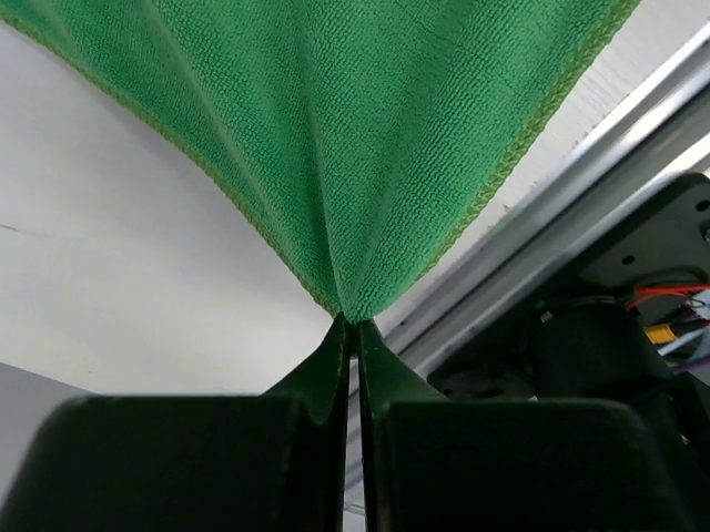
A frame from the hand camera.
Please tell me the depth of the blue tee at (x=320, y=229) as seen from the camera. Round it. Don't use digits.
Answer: no blue tee visible
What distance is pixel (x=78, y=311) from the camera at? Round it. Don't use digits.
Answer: twenty-seven centimetres
